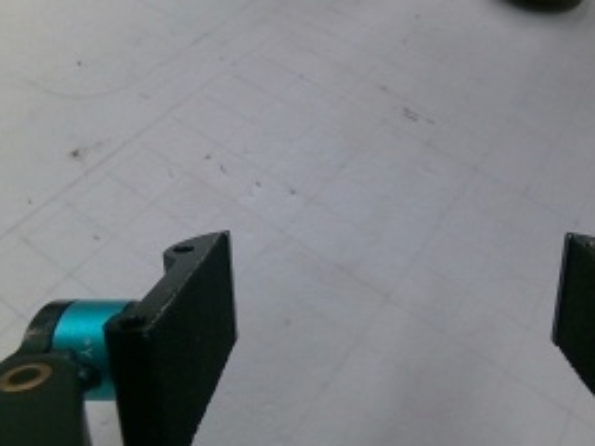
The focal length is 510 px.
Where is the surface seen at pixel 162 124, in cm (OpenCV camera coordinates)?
(-5.9, -4.3, 23.3)

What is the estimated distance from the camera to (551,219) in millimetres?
211

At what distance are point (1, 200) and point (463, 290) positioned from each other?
17.8 cm

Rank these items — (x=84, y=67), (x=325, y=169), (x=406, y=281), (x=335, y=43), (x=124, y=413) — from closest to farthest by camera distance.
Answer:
1. (x=124, y=413)
2. (x=406, y=281)
3. (x=325, y=169)
4. (x=84, y=67)
5. (x=335, y=43)

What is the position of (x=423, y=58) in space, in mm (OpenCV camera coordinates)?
(68, -88, 272)

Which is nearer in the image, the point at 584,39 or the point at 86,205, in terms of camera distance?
the point at 86,205

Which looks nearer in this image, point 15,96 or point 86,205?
point 86,205

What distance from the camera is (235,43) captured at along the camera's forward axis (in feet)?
0.89

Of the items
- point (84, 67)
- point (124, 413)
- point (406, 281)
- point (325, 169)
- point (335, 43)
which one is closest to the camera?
point (124, 413)

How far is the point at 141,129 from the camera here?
23.1 cm

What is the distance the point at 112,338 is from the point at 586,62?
11.83 inches

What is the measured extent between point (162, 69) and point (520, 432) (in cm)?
21.9

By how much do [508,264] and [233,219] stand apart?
11.0 centimetres

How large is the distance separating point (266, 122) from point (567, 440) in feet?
0.57

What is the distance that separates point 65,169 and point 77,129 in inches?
0.90

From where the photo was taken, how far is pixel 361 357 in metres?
0.17

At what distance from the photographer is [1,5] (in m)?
0.28

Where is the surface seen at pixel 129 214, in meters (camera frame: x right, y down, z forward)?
(-0.064, -0.003, 0.203)

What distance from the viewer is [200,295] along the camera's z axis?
9.0 cm

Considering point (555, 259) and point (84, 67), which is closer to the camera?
point (555, 259)

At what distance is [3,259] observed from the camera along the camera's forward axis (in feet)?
0.62

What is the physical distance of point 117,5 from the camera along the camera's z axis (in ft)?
0.94

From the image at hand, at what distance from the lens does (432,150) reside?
23.2cm
